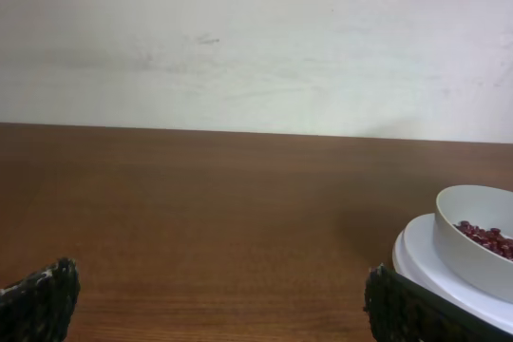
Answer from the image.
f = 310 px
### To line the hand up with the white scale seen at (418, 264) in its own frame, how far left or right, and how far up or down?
17.6 cm right and 12.8 cm down.

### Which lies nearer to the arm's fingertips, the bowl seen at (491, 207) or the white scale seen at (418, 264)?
The white scale.

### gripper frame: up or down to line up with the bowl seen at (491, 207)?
Down.

